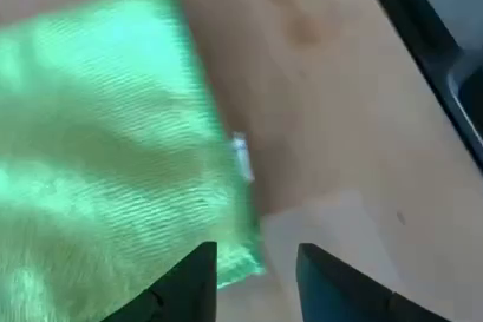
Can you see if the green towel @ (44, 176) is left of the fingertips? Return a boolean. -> true
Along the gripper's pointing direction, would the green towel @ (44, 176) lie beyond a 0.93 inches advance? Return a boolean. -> true
